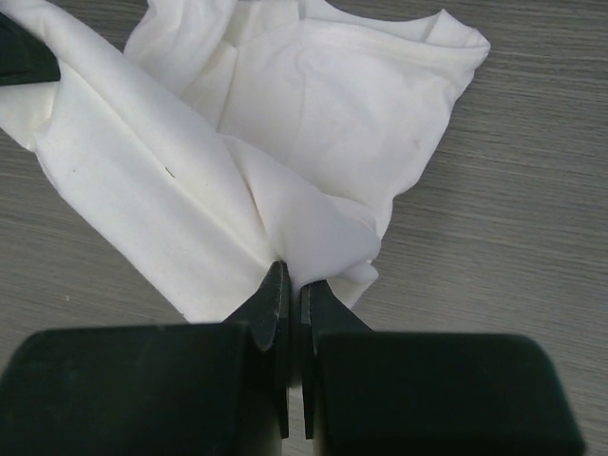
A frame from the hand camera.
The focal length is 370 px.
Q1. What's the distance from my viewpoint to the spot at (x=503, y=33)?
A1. In this image, the depth of the spot at (x=503, y=33) is roughly 9.1 inches.

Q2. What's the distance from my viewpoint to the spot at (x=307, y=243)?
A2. In this image, the depth of the spot at (x=307, y=243) is roughly 5.5 inches.

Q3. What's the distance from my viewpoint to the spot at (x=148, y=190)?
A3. In this image, the depth of the spot at (x=148, y=190) is roughly 6.3 inches.

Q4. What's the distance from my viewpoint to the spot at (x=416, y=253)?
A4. In this image, the depth of the spot at (x=416, y=253) is roughly 9.8 inches.

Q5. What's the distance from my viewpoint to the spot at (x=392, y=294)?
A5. In this image, the depth of the spot at (x=392, y=294) is roughly 10.0 inches.

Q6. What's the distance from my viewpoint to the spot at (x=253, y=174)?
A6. In this image, the depth of the spot at (x=253, y=174) is roughly 6.0 inches.

